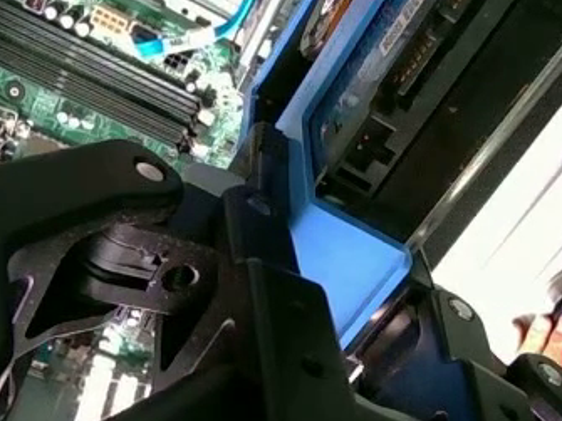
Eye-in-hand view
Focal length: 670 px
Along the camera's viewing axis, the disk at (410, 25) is 0.130 meters out.
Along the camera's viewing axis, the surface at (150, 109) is 0.392 meters out.
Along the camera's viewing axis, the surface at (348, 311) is 0.141 meters out.
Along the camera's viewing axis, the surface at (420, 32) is 0.128 meters out.
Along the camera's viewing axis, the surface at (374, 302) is 0.139 meters out.
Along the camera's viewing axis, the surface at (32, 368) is 0.442 meters out.
